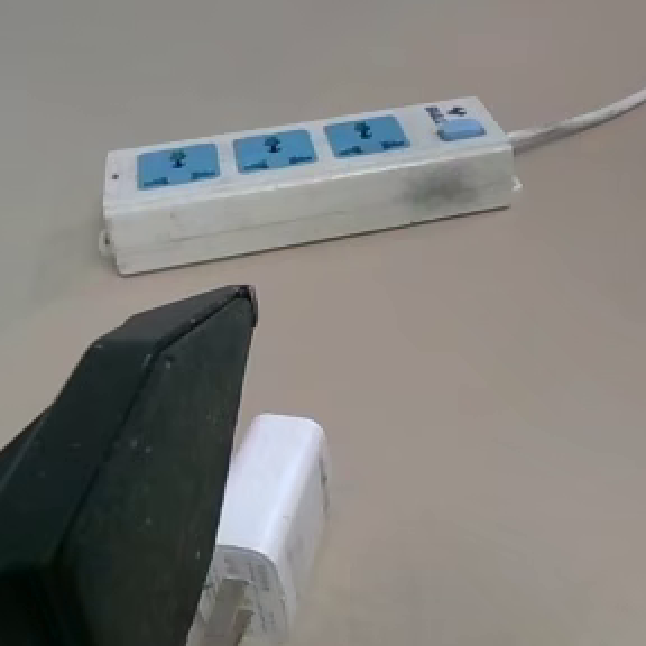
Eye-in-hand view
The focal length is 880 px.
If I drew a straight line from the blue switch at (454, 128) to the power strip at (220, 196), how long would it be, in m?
0.109 meters
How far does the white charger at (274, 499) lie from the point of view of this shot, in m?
0.232 meters
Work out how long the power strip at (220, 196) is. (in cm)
17.4 centimeters
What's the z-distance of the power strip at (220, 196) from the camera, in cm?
36.5 centimeters
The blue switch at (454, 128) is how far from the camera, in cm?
40.2 centimeters
